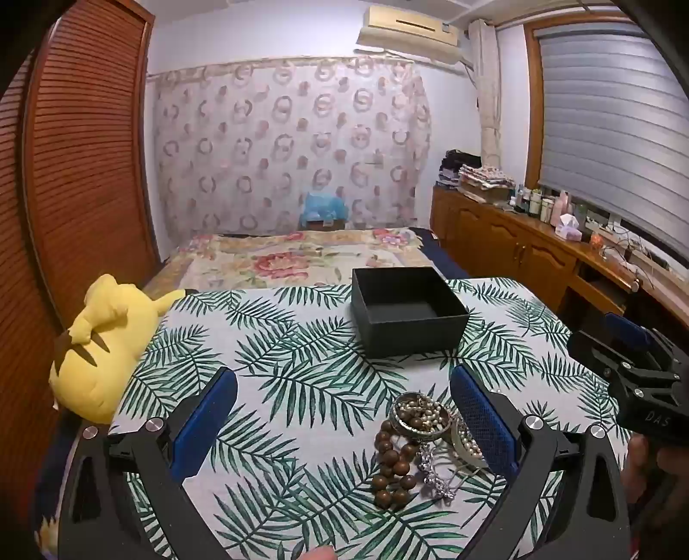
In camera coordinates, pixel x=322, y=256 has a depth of 1.26 metres.
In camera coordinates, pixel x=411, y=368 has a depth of 0.30 metres.
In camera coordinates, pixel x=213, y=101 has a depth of 1.47 metres.
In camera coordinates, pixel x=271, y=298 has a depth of 0.42 metres.
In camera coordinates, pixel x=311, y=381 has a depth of 0.28 metres.
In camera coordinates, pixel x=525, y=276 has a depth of 1.26 metres.
